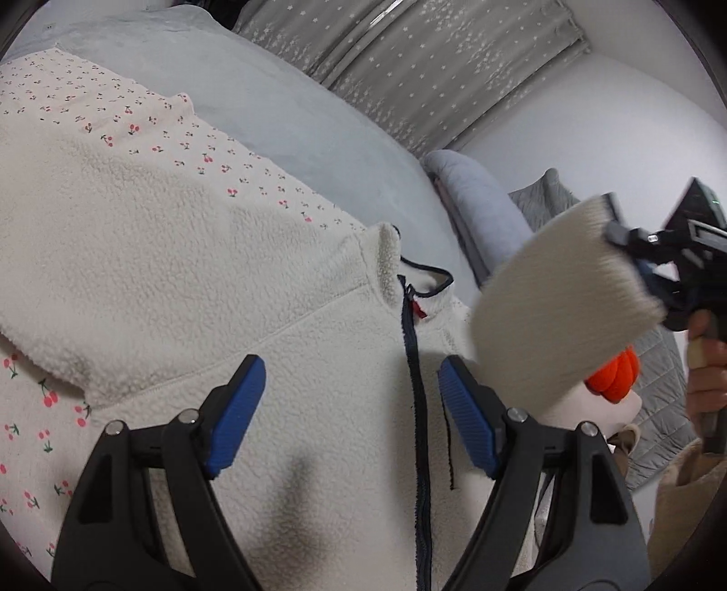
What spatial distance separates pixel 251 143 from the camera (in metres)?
0.360

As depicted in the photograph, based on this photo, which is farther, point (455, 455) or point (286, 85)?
point (286, 85)

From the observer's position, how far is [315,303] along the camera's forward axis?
241mm

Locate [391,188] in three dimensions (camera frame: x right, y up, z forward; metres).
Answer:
(0.105, 0.260, 0.684)

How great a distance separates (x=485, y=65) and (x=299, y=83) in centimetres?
180.9

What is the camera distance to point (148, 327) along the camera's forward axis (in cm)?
13.6

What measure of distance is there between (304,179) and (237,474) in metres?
0.394

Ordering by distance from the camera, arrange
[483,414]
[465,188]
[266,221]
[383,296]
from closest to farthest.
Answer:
[483,414]
[266,221]
[383,296]
[465,188]

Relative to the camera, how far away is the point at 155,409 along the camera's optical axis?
11.1cm

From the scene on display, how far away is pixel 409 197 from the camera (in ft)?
2.468

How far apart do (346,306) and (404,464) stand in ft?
0.520

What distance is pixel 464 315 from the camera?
553mm

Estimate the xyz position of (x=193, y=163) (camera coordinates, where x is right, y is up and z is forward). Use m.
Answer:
(-0.173, 0.138, 0.248)

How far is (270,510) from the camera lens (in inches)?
4.71

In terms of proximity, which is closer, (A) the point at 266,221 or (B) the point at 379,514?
(B) the point at 379,514

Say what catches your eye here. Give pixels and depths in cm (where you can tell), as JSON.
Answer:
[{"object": "blue-grey pillow", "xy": [477, 200], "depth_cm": 87.8}, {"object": "grey bed", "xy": [273, 114], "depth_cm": 47.2}, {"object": "cream fleece jacket", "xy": [182, 282], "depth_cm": 16.7}, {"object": "cherry-print blanket", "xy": [136, 118]}, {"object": "navy zip", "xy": [416, 387], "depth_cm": 28.0}, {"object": "grey quilted cushion", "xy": [545, 200], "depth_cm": 130.9}]

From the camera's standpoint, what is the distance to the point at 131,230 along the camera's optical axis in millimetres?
155

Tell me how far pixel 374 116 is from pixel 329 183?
6.017 ft
